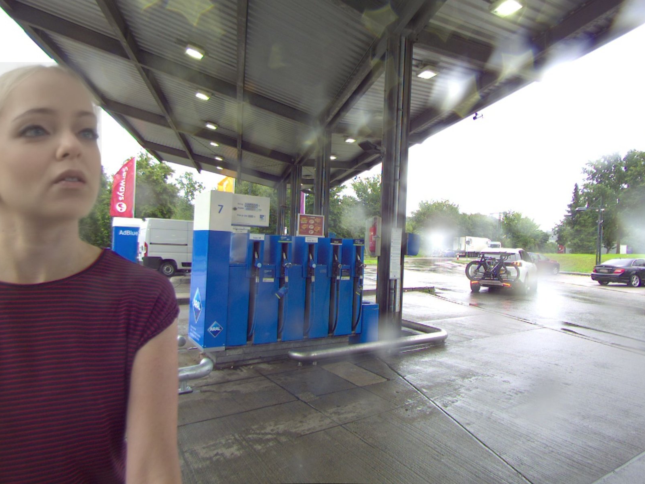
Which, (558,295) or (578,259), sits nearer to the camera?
(558,295)

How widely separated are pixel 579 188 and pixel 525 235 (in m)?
30.0

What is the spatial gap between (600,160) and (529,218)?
30522 millimetres

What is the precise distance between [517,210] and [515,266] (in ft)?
236

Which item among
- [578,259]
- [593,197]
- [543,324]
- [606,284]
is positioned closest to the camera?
[543,324]

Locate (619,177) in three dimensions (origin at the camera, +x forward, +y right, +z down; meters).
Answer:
(45.88, 37.24, -7.39)

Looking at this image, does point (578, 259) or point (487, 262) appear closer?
point (487, 262)

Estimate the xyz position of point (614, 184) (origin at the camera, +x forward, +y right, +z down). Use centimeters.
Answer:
(4796, 3819, -693)

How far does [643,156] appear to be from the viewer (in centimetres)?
4176

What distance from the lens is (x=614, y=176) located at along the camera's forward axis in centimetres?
4658

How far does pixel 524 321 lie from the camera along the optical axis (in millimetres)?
7676

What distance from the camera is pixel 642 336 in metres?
6.84

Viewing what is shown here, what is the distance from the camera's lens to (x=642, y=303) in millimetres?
10875

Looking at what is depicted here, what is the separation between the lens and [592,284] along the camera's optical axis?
708 inches

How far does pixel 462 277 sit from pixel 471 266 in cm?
47

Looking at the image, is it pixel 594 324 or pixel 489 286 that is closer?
pixel 594 324

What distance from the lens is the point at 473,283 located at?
508 inches

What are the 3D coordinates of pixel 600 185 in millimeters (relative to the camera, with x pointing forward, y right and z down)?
(45770, 34778, -6385)

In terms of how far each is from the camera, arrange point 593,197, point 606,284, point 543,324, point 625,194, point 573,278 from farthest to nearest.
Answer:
point 593,197
point 625,194
point 573,278
point 606,284
point 543,324

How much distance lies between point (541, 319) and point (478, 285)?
15.5ft

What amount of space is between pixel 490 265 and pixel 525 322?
5.62 m

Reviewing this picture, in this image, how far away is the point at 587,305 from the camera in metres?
10.1

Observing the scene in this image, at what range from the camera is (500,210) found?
77691 millimetres
